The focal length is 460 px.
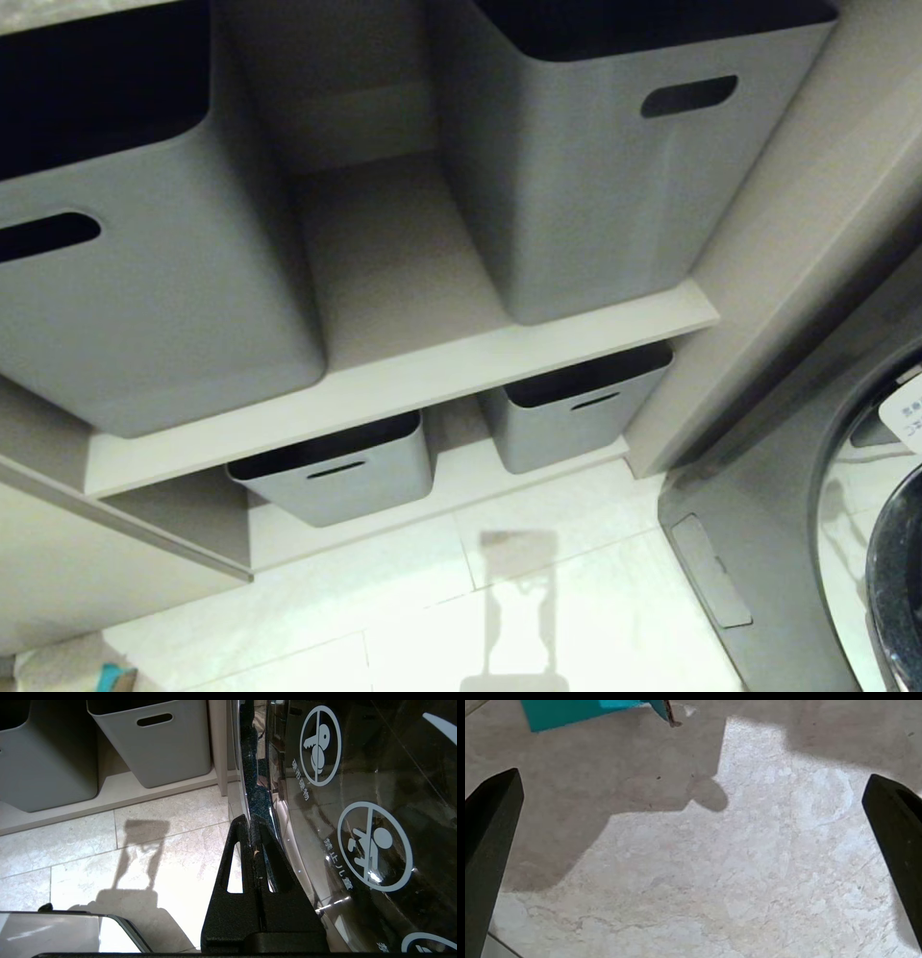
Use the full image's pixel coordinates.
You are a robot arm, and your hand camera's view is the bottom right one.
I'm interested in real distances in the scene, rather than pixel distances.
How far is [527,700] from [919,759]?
214 mm

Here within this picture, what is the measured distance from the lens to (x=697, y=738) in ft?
0.802

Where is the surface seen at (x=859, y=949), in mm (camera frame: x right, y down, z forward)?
(105, 77, 307)

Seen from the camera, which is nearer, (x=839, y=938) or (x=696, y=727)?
(x=696, y=727)

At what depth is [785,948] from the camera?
0.301 metres

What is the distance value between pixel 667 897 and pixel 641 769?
80 mm

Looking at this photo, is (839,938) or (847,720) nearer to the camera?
(847,720)

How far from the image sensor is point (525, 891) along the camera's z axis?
26.8cm

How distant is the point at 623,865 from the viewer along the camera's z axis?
10.56 inches

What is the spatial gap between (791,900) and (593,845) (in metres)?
0.125

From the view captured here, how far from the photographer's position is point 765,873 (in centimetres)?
28.0

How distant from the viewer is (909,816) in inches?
4.46

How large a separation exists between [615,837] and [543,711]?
80mm

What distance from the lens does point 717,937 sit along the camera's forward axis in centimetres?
29.3

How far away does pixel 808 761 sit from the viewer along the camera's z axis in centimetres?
25.6

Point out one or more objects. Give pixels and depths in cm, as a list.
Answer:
- floor tiles [732,885]: 28.0 cm

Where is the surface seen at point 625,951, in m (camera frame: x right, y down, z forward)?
(-0.044, 0.077, 0.291)
